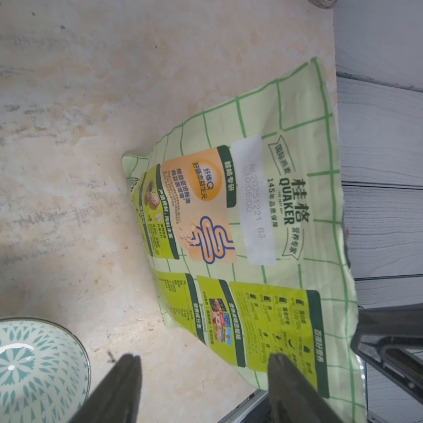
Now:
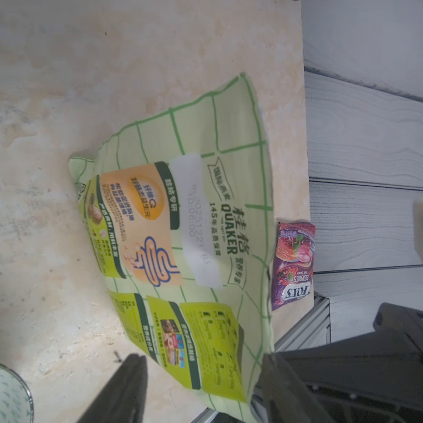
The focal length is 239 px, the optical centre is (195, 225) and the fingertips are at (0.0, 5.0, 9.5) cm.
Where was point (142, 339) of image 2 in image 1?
[191, 316]
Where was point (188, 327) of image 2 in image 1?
[236, 306]
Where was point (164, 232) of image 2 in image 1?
[220, 211]
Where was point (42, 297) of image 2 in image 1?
[95, 280]
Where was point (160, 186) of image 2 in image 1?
[219, 168]
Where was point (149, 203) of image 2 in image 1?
[207, 185]
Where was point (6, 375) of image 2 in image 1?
[69, 342]
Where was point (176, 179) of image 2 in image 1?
[235, 160]
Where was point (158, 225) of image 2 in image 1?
[214, 205]
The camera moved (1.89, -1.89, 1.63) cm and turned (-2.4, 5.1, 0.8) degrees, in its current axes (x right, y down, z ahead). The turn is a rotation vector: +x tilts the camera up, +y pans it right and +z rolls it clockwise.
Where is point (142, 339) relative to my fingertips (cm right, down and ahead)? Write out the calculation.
In image 1: (191, 316)
Lens distortion: small
With the camera's turn undone = (191, 316) rotated by (2.4, -5.1, -0.8) degrees = (171, 305)
Parallax in y = 305 - 339 = -34 px
Pixels from centre = 305 - 225 = 80 px
Depth = (focal length * move down - pixels from centre * move ahead) / parallax = (239 * (-1.89) - 80 * 1.63) / (-34) = (-451.71 - 130.4) / (-34) = -582.11 / (-34) = 17.1 cm
Right of the camera: about -3.9 cm
Down from the camera: about 7.6 cm
From the fingertips = (right, down, depth) - fingertips = (-3.9, 7.6, 17.1) - (0.0, 5.0, 9.5) = (-3.9, 2.6, 7.6) cm
Would closing now pinch that exact spot? no
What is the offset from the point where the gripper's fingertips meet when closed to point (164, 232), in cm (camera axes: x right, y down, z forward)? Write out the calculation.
In image 1: (220, 211)
Lens distortion: small
With the camera's turn undone = (220, 211) rotated by (2.4, -5.1, -0.8) degrees = (198, 201)
Parallax in x = 198 - 164 = 34 px
Pixels from centre = 198 - 195 = 3 px
Depth = (focal length * move right - pixels from centre * move ahead) / parallax = (239 * 1.89 - 3 * 1.63) / 34 = (451.71 - 4.89) / 34 = 446.82 / 34 = 13.1 cm
Right of the camera = (x - centre x) * depth / focal length = (164 - 195) * 13.1 / 239 = -1.7 cm
Down from the camera = (y - centre y) * depth / focal length = (232 - 225) * 13.1 / 239 = 0.4 cm
From the fingertips = (right, down, depth) - fingertips = (-1.7, 0.4, 13.1) - (0.0, 5.0, 9.5) = (-1.7, -4.6, 3.6) cm
Would closing now pinch that exact spot? no
